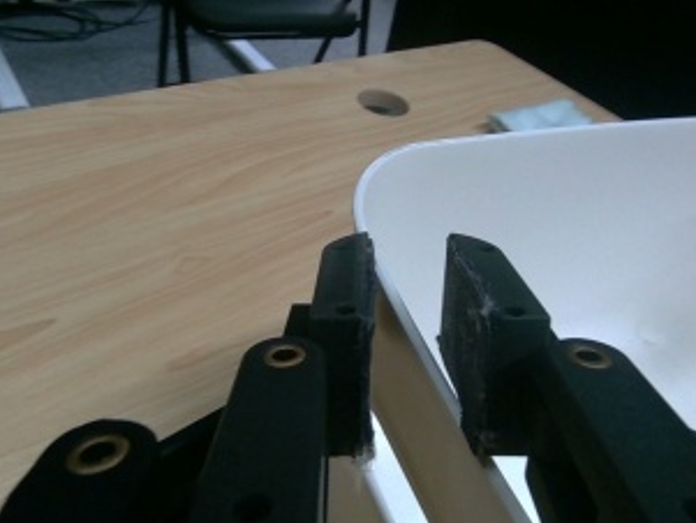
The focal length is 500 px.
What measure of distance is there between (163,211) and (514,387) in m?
0.283

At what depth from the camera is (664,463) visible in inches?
2.00

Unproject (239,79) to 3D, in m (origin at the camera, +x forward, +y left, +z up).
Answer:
(0.452, 0.097, 0.163)

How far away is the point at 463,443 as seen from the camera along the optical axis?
3.29 inches

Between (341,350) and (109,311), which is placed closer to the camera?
(341,350)

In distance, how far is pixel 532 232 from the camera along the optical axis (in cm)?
22.4

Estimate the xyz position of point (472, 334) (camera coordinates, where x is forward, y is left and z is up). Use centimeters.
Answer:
(8.2, -2.1, -1.2)

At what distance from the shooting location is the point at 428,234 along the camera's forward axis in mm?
187

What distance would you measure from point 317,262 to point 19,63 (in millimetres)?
1633

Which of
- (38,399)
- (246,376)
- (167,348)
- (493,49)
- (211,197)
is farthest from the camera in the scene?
(493,49)

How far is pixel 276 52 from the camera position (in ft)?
5.838

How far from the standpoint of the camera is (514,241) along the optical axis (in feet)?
0.729

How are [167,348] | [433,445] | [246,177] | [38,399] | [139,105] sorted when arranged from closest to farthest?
[433,445] < [38,399] < [167,348] < [246,177] < [139,105]

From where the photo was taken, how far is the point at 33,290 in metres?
0.261

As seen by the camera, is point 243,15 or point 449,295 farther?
point 243,15

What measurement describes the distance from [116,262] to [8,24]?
1.817 metres

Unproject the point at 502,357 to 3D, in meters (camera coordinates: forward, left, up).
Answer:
(0.076, -0.024, -0.015)

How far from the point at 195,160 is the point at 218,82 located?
0.391ft

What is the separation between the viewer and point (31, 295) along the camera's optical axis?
0.849 ft

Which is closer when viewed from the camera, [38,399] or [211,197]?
[38,399]

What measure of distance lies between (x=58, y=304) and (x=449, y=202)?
0.665ft

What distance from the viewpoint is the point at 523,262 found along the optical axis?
0.233m

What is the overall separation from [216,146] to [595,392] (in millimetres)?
353
